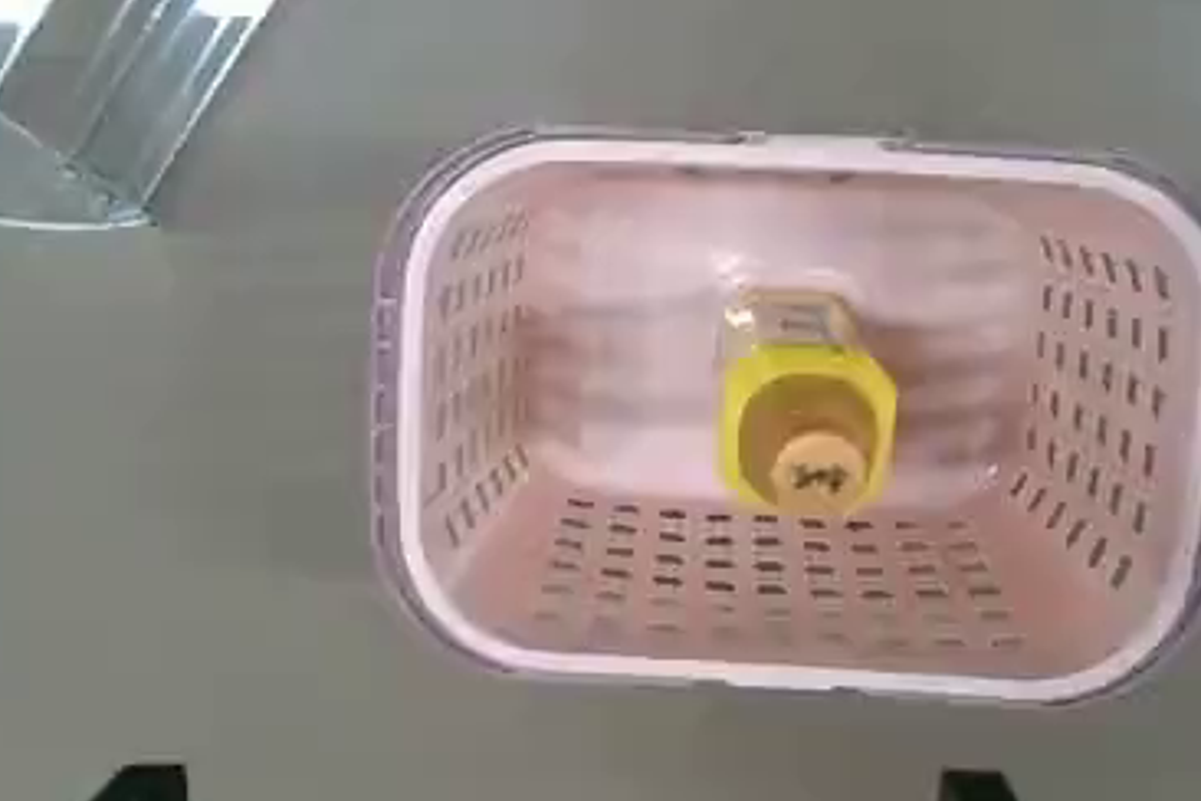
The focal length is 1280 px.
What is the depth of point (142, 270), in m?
0.621
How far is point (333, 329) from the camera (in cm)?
62.3
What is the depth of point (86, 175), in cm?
60.8
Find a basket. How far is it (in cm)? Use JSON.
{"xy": [444, 556], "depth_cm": 47.3}
